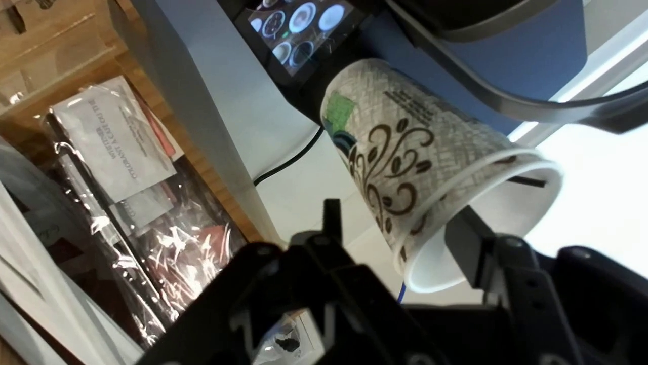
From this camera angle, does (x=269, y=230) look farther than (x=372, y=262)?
No

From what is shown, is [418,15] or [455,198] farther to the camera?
[418,15]

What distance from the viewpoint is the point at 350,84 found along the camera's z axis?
8.60 inches

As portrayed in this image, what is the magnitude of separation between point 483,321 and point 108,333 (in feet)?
0.73

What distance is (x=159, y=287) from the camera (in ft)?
0.73

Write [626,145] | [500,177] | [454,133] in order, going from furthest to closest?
[626,145]
[454,133]
[500,177]

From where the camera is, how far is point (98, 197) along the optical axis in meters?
0.22

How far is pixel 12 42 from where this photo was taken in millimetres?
193

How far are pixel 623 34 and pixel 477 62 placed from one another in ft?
2.76

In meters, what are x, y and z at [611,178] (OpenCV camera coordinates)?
(0.577, -0.011, 0.755)

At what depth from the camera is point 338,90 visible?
223 mm

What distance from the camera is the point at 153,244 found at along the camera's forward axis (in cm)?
22.4

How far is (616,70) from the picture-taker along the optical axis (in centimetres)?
83.1

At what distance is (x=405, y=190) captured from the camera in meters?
0.17

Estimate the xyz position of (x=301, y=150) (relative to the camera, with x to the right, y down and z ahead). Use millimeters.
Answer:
(-48, -64, 705)

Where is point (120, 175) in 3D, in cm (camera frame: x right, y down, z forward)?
(-12.1, -0.5, 21.8)

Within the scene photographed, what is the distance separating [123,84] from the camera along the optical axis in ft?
0.71

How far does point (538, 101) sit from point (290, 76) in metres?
0.14

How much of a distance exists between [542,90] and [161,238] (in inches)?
13.06

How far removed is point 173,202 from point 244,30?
14.5 centimetres

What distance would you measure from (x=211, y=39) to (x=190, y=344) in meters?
0.50

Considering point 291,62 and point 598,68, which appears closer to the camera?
point 291,62

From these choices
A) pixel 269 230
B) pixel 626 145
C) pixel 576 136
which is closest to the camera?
pixel 269 230
